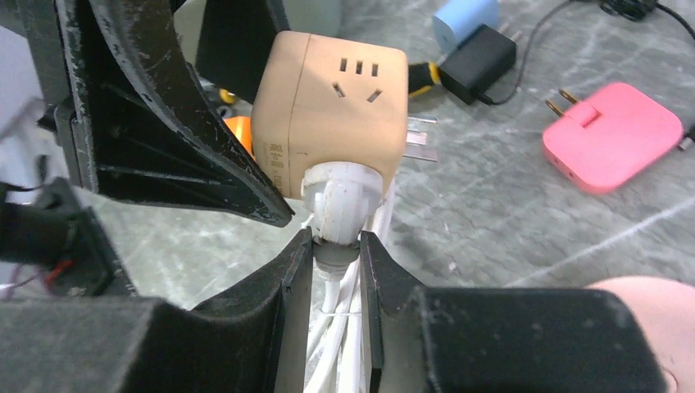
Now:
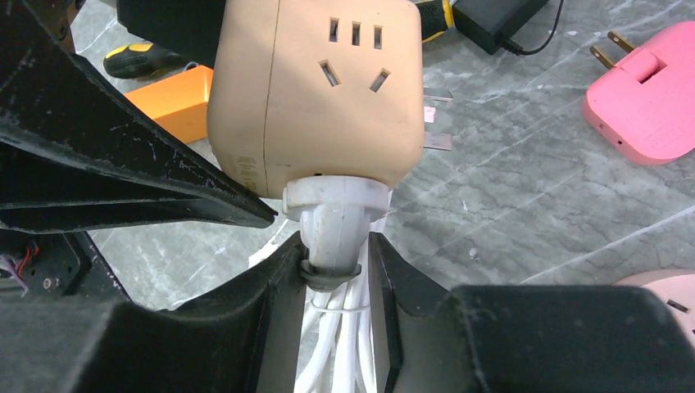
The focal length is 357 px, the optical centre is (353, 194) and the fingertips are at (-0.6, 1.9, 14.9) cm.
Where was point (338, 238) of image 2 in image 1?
[341, 209]
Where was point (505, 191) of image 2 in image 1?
[480, 214]
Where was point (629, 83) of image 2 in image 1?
[574, 128]
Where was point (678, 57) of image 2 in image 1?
[610, 109]
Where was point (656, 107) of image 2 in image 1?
[595, 146]
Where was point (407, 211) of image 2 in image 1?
[397, 231]
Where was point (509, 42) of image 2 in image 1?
[483, 96]
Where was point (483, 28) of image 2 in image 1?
[461, 83]
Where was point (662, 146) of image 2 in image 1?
[602, 176]
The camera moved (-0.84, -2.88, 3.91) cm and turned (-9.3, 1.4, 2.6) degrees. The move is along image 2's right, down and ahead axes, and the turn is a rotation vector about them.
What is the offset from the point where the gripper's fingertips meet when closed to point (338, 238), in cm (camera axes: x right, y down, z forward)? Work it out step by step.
Same point in image 1: (341, 209)
Lens distortion: small
Corrected for the turn = (341, 209) rotated by (9.3, -1.4, -2.6) degrees = (332, 152)
Parallax in y = 152 - 238 = -86 px
Pixels from centre = 152 - 194 = -42 px
Depth = (focal length * move down - pixels from centre * move ahead) / parallax = (357 * (-2.88) - (-42) * 3.91) / (-86) = (-1028.16 - (-164.22)) / (-86) = -863.94 / (-86) = 10.0 cm
Right of the camera = (x - centre x) * depth / focal length = (338 - 353) * 10.0 / 357 = -0.4 cm
Down from the camera = (y - centre y) * depth / focal length = (238 - 194) * 10.0 / 357 = 1.2 cm
From the fingertips = (right, down, depth) - fingertips = (-0.4, 1.2, 10.0) - (-0.6, 1.9, 14.9) = (0.2, -0.7, -4.9) cm
Between the fingers? no
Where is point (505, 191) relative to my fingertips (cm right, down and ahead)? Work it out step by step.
Same point in image 1: (480, 214)
Lens distortion: small
Corrected for the turn = (480, 214) rotated by (9.3, -1.4, -2.6) degrees = (470, 150)
Parallax in y = 150 - 191 = -41 px
Pixels from centre = 150 - 194 = -44 px
Depth = (focal length * move down - pixels from centre * move ahead) / parallax = (357 * (-2.88) - (-44) * 3.91) / (-41) = (-1028.16 - (-172.04)) / (-41) = -856.12 / (-41) = 20.9 cm
Right of the camera = (x - centre x) * depth / focal length = (505 - 353) * 20.9 / 357 = 8.9 cm
Down from the camera = (y - centre y) * depth / focal length = (191 - 194) * 20.9 / 357 = -0.2 cm
From the fingertips = (right, down, depth) - fingertips = (8.9, -0.2, 20.9) - (-0.6, 1.9, 14.9) = (9.5, -2.1, 6.0) cm
Between the fingers? no
